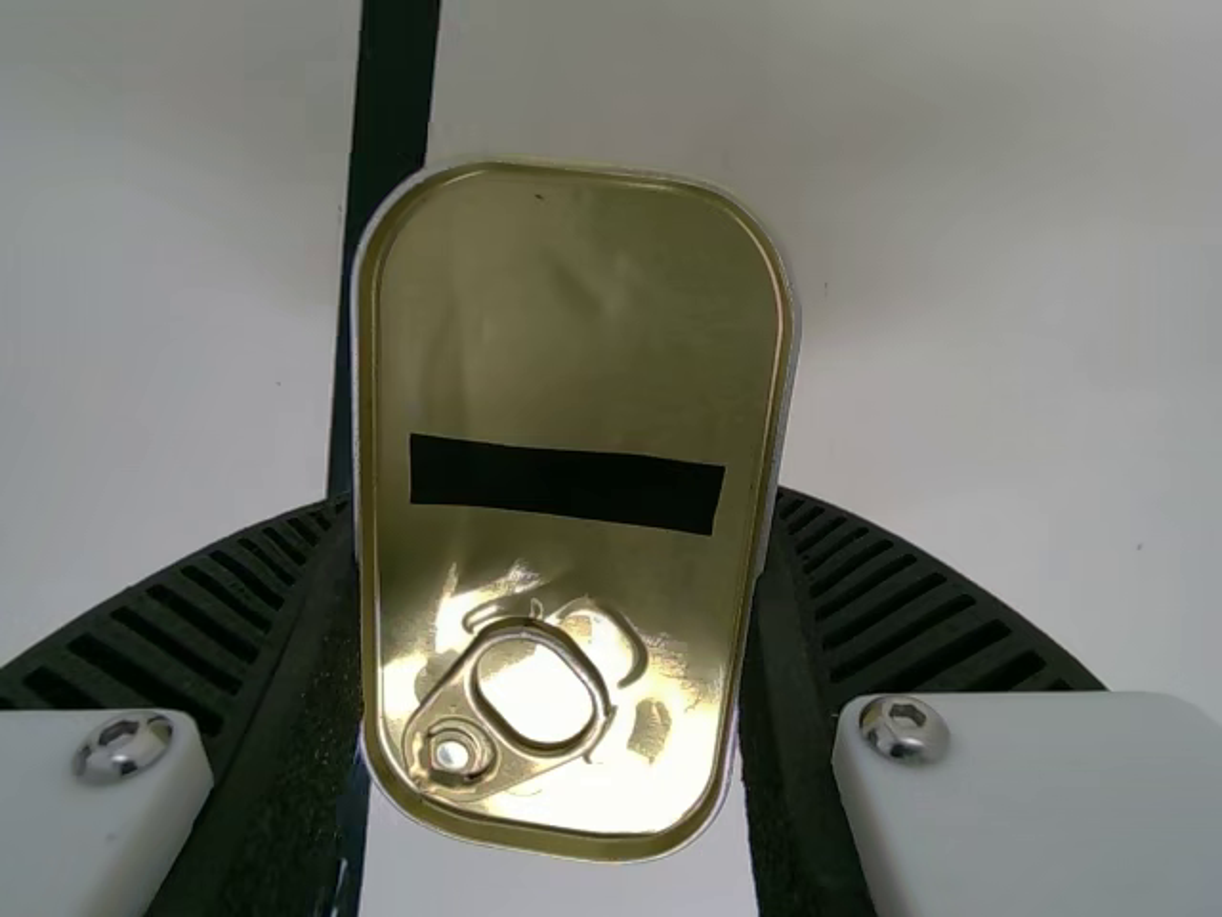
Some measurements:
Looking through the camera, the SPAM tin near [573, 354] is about 3.7 in away.
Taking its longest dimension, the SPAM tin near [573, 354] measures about 3.6 in.
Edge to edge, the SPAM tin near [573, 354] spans 2.1 in.
